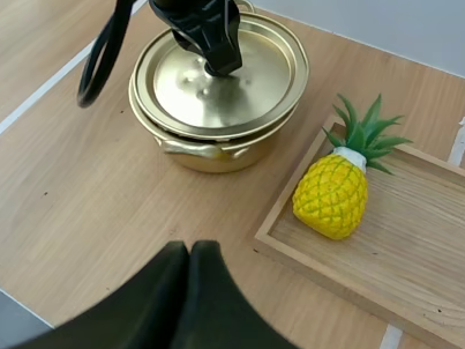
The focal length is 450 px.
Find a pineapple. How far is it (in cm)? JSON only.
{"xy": [329, 199], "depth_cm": 36.1}
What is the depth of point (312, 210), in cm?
36.4
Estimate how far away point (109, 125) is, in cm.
49.5
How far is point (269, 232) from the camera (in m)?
0.396
